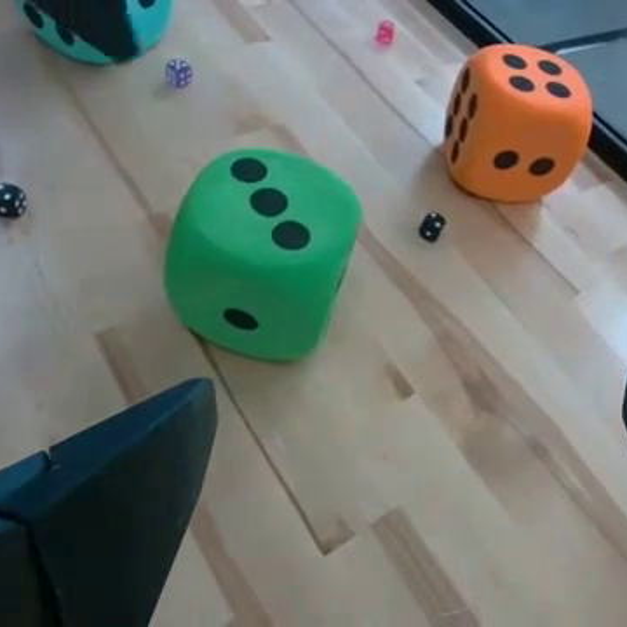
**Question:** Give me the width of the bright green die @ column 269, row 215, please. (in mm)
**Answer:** 77 millimetres

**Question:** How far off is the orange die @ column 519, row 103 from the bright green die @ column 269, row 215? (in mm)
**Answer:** 187 millimetres

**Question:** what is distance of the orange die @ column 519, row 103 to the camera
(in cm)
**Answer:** 35.2 centimetres

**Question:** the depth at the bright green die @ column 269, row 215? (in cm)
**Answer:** 25.7 centimetres

